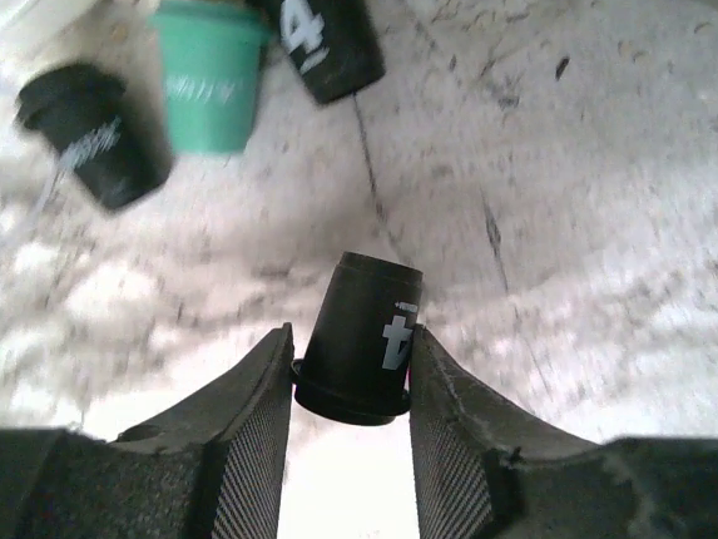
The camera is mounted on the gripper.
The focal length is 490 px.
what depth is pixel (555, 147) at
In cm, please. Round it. About 15 cm
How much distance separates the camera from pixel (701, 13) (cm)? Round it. About 14 cm
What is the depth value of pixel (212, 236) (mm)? About 180 mm
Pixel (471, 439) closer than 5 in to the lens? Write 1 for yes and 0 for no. 1
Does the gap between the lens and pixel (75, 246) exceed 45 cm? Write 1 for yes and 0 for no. 0
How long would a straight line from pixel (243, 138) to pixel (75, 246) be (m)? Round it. About 0.09 m
